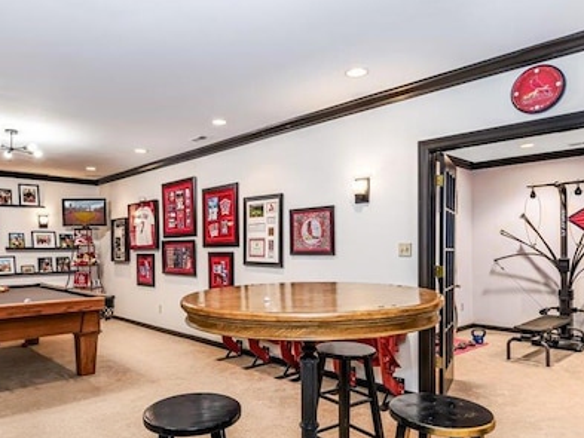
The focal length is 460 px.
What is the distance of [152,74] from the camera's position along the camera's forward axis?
3.39 metres

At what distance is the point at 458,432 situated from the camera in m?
1.45

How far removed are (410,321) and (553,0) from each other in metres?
2.02

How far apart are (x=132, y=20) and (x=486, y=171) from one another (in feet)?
19.3

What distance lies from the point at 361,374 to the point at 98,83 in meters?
3.31

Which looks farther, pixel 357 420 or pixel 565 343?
pixel 565 343

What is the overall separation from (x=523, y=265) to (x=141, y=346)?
209 inches

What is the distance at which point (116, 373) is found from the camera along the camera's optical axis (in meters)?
4.30

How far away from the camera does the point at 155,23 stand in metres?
2.61

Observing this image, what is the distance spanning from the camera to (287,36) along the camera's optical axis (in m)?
2.85

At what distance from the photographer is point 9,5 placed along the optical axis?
2.35 meters

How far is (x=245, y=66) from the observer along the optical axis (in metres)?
3.28

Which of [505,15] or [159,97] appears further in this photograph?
[159,97]

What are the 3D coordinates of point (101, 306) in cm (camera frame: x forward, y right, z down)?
(418, -180, 83)

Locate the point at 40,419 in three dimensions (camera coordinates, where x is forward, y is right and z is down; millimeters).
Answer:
(3122, -1821, 1452)

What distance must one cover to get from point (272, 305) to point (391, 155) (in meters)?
2.58

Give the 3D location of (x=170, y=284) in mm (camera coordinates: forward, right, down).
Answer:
(6278, -1718, 920)

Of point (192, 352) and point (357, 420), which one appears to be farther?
point (192, 352)

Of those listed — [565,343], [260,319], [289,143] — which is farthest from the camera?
[565,343]

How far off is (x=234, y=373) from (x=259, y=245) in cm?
138

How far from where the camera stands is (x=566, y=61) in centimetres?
297

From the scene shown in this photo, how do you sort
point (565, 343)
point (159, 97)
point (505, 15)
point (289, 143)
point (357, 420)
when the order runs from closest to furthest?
point (505, 15), point (357, 420), point (159, 97), point (289, 143), point (565, 343)

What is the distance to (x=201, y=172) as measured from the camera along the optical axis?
5789 mm
